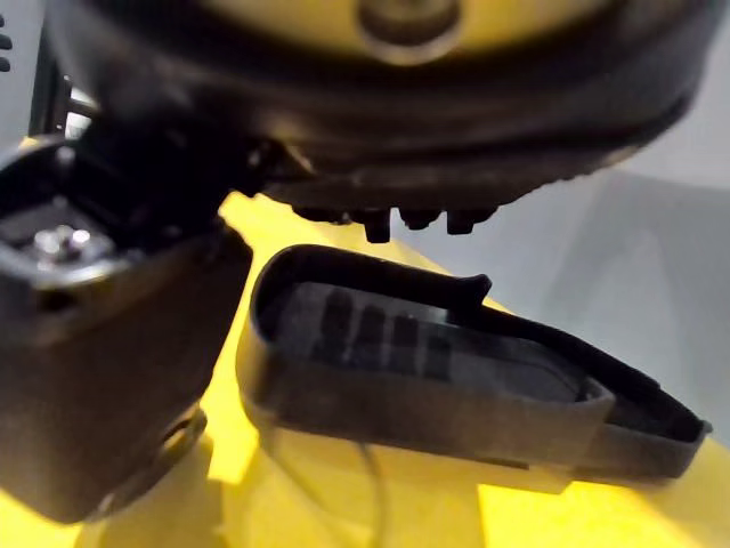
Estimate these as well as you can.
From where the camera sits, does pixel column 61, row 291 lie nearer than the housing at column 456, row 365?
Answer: Yes.
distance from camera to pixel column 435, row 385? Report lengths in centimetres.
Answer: About 13.5 centimetres.
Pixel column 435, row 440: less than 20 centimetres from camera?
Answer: Yes.
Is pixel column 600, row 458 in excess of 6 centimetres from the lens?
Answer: Yes.
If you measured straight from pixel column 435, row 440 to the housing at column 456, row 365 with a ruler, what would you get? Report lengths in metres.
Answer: My estimate is 0.048 metres.
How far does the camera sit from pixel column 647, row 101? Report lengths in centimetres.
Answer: 5.5 centimetres, roughly.
